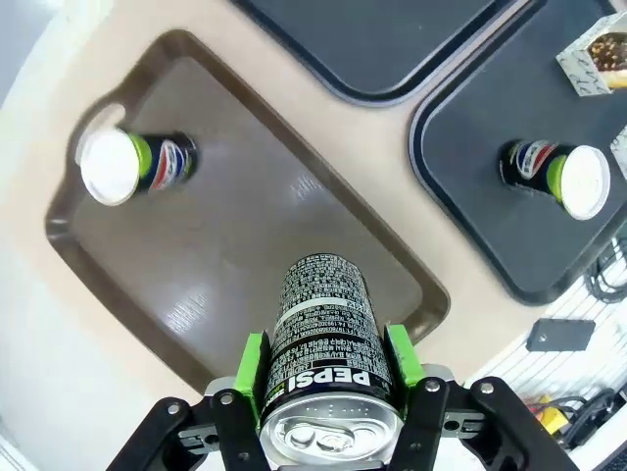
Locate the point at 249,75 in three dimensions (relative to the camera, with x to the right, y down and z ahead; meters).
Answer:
(-0.060, -0.154, 0.305)

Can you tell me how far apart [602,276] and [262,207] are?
22.65 inches

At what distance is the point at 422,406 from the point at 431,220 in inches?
10.56

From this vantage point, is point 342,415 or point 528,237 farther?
point 528,237

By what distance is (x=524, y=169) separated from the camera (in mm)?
256

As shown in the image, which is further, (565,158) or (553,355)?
(553,355)

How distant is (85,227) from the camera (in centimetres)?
35.9

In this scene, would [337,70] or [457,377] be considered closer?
[337,70]

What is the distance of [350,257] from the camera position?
0.348m

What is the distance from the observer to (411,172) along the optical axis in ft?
1.057

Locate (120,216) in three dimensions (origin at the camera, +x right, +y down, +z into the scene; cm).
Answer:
(-21.1, -2.6, 35.1)

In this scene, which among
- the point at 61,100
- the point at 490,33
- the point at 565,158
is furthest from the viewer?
the point at 61,100

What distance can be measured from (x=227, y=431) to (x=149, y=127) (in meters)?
0.323

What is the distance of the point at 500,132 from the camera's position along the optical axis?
0.994ft

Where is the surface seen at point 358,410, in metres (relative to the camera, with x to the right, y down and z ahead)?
(0.013, 0.048, 0.092)

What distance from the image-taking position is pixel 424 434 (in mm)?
77

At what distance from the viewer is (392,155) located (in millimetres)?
319

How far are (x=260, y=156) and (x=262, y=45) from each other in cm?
10.7

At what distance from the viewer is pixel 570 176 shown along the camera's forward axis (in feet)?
0.661

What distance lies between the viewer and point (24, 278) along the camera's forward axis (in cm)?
39.5

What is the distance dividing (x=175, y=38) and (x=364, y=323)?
1.002 ft

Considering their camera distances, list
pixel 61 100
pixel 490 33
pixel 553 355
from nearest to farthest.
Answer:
pixel 490 33
pixel 61 100
pixel 553 355

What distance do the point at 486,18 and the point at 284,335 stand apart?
0.341m
